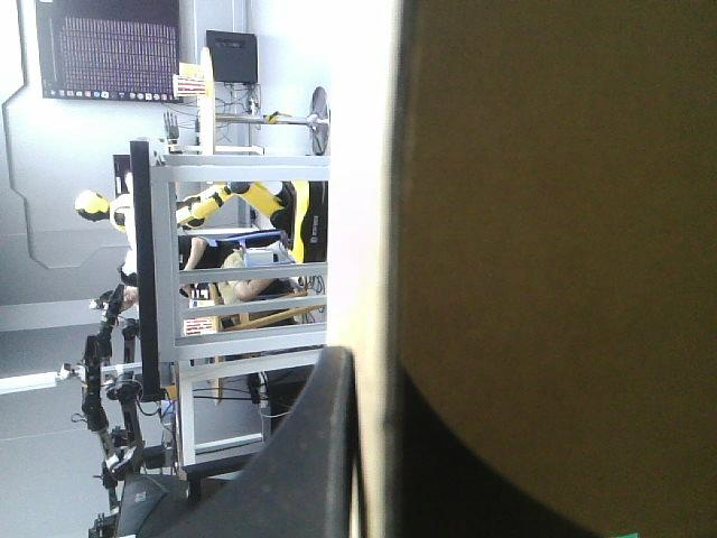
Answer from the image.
The depth of the surface at <84, 441> is 331 centimeters.
The distance separating the surface at <151, 64> and the surface at <24, 408> is roughly 273 centimeters.
Of the pair the surface at <52, 302> and the surface at <24, 408>, the one farther out is the surface at <52, 302>.
As far as I can tell, the surface at <151, 64> is 455 centimeters from the camera.
A string stretched from the surface at <173, 445> to the surface at <77, 90> would measure 324 centimeters.
In camera coordinates, the surface at <70, 24> has a depth of 430 centimeters.
